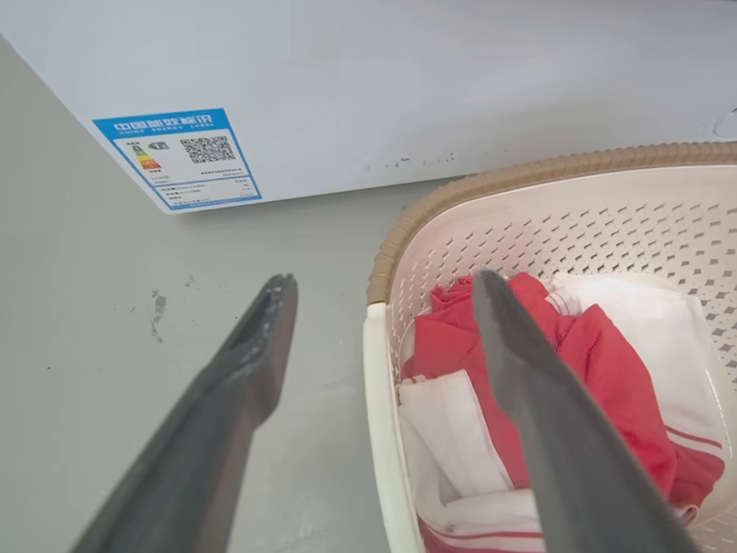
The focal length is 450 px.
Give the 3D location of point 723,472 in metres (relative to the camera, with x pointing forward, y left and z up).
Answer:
(0.318, -0.266, -0.147)

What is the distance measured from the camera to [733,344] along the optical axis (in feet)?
1.070

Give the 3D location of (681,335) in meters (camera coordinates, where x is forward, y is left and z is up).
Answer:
(0.348, -0.255, -0.049)

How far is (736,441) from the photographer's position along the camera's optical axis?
323 millimetres

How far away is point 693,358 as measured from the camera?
345 millimetres

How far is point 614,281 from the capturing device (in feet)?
1.154

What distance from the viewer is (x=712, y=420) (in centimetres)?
33.4

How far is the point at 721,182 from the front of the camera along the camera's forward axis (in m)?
0.261

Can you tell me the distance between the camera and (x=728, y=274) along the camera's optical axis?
1.038 ft

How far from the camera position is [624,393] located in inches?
10.56

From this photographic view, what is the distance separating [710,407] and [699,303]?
0.082 metres

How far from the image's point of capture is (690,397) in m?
0.337

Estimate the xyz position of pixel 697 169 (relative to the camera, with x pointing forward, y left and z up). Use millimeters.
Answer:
(249, -195, 63)

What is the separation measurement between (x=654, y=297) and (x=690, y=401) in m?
0.085
